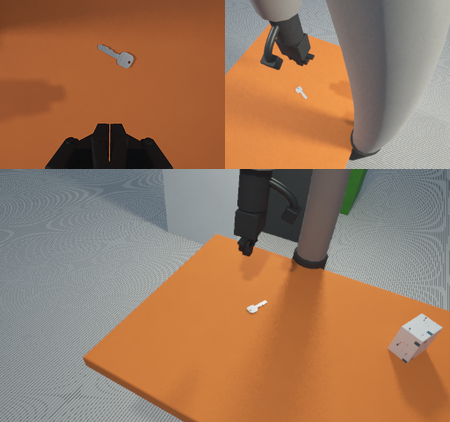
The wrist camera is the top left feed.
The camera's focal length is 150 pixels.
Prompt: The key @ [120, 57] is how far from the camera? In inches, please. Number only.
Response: 8.5

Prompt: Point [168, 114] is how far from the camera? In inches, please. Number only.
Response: 9.8

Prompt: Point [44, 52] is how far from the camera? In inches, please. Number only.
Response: 8.4

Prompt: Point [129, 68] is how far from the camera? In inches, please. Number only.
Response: 8.8

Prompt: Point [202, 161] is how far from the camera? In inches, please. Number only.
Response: 11.0

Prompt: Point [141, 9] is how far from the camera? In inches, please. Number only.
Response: 7.9

